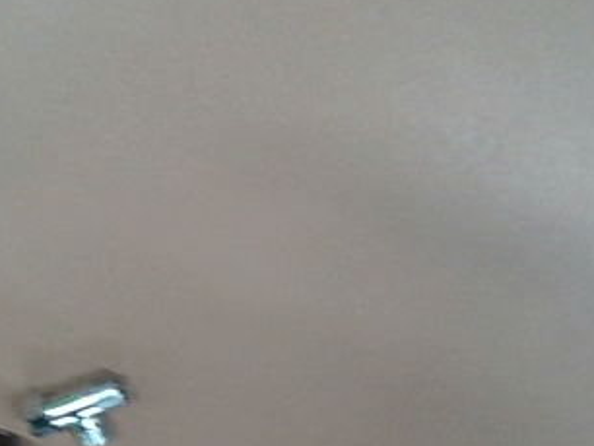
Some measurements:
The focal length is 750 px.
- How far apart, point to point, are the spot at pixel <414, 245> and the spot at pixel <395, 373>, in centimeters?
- Around 8.4 cm.
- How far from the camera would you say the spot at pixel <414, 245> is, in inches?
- Somewhere near 17.8 in.
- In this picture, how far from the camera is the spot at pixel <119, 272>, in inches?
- The camera is 17.1 in from the spot at pixel <119, 272>.
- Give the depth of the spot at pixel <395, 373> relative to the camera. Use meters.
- It's about 0.471 m away.
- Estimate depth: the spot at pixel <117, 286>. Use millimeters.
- About 436 mm.
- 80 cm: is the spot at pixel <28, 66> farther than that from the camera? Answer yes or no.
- No.
